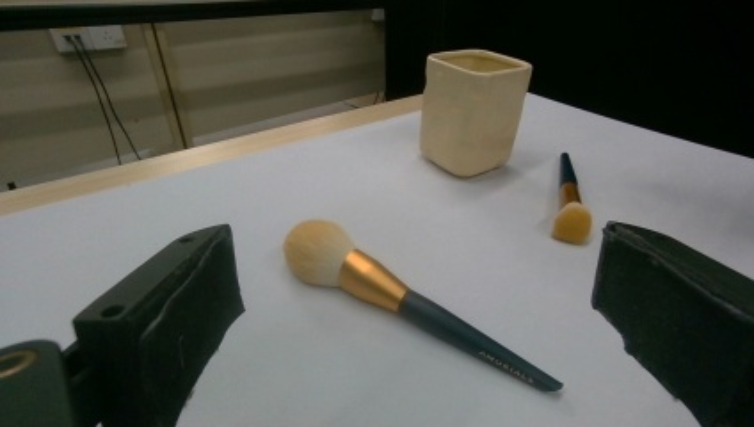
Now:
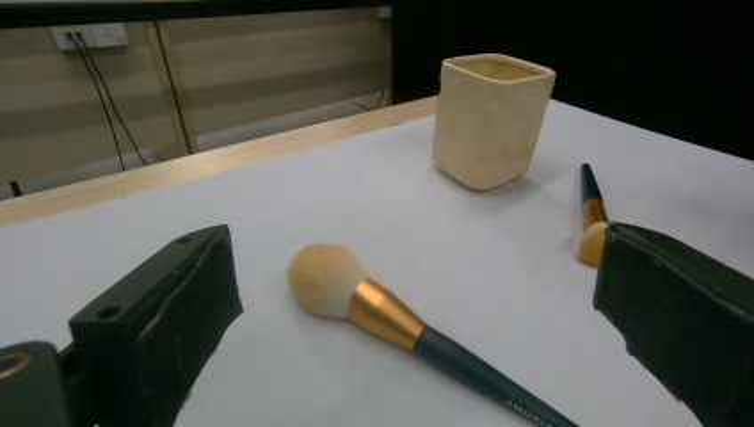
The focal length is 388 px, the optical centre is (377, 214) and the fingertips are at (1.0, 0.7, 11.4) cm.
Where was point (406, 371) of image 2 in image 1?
[392, 333]
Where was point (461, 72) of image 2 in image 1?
[445, 65]
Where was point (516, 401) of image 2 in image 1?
[488, 351]
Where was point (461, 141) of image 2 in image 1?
[445, 131]
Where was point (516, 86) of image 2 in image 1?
[494, 78]
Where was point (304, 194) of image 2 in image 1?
[299, 181]
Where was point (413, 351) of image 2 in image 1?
[397, 312]
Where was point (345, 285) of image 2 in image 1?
[336, 255]
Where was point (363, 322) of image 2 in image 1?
[352, 289]
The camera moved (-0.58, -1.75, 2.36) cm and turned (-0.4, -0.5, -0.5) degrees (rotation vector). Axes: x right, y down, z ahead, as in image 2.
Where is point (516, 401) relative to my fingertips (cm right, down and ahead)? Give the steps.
In image 1: (488, 351)
Lens distortion: small
Without the rotation = (488, 351) rotated by (0.4, 0.5, 0.5) degrees = (490, 349)
Disparity in y = 349 − 401 = -52 px
Pixels from centre = 349 − 214 = 135 px
Depth = (focal length × move down − pixels from centre × move ahead) / disparity = (388 × (-1.75) − 135 × 2.36) / (-52) = (-679 − 318.6) / (-52) = -997.6 / (-52) = 19.2 cm
Right of the camera ≈ 7.0 cm
Down from the camera ≈ 9.4 cm
From the fingertips = (right, down, depth) − fingertips = (7.0, 9.4, 19.2) − (1.0, 0.7, 11.4) = (6.0, 8.7, 7.8) cm
Is that point where the fingertips would close? no
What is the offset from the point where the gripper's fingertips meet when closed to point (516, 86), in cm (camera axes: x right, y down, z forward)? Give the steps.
In image 1: (494, 78)
Lens distortion: small
Without the rotation = (494, 78) rotated by (0.4, 0.5, 0.5) degrees = (499, 76)
Disparity in x = 499 − 516 = -17 px
Pixels from centre = 499 − 377 = 122 px
Depth = (focal length × move right − pixels from centre × move ahead) / disparity = (388 × (-0.58) − 122 × 2.36) / (-17) = (-225.04 − 287.92) / (-17) = -512.96 / (-17) = 30.2 cm
Right of the camera = (x − centre x) × depth / focal length = (516 − 377) × 30.2 / 388 = 10.8 cm
Down from the camera = (y − centre y) × depth / focal length = (86 − 214) × 30.2 / 388 = -10.0 cm
From the fingertips = (right, down, depth) − fingertips = (10.8, -10.0, 30.2) − (1.0, 0.7, 11.4) = (9.8, -10.7, 18.8) cm
Is that point where the fingertips would close? no
